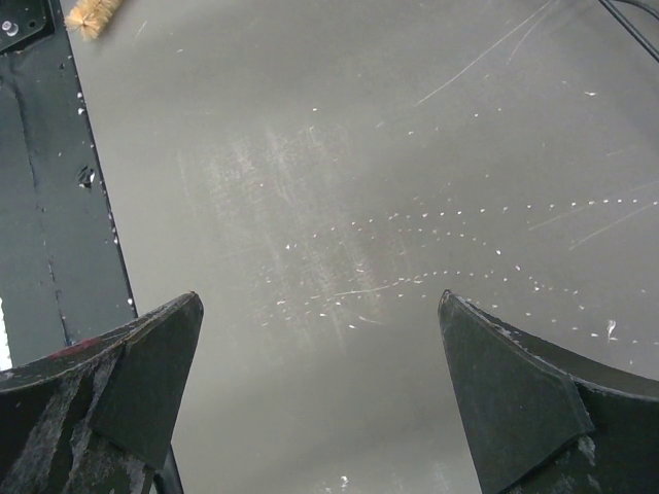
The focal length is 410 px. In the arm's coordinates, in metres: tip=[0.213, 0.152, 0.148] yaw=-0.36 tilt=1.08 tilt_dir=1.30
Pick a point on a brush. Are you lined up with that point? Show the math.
Brush: pixel (90, 15)
Going straight down, the gripper lands at: (356, 318)
Gap right in the image ≈ -0.236 m
Gap up in the image ≈ 0.269 m
Image right, in the arm's axes = (cos(yaw), sin(yaw)) = (cos(-0.36), sin(-0.36)) = (0.936, -0.352)
Image up, in the arm's axes = (-sin(yaw), cos(yaw)) = (0.352, 0.936)
Move = gap right · image right + gap up · image up = -0.236 · (0.936, -0.352) + 0.269 · (0.352, 0.936) = (-0.126, 0.335) m
Goal = tip + move = (0.213, 0.152) + (-0.126, 0.335) = (0.087, 0.487) m
Length of the move = √((-0.126)² + 0.335²) = 0.358 m
Lined up (within 0.02 m)? 0.358 ≥ 0.02, so no
